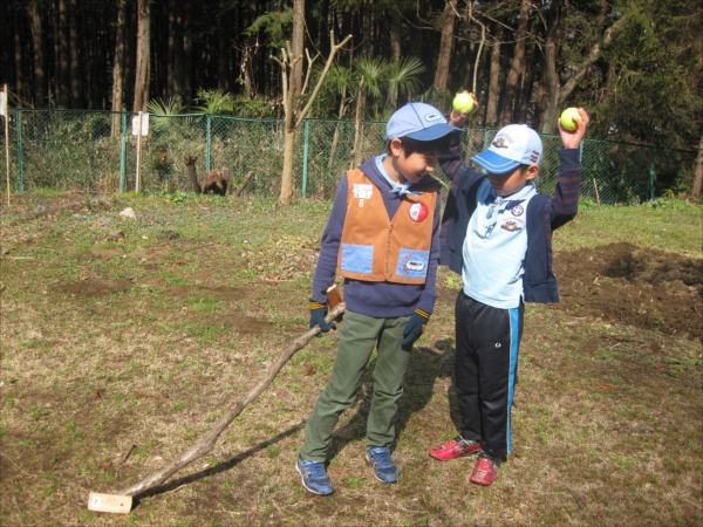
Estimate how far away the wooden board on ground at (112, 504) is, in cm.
313.7
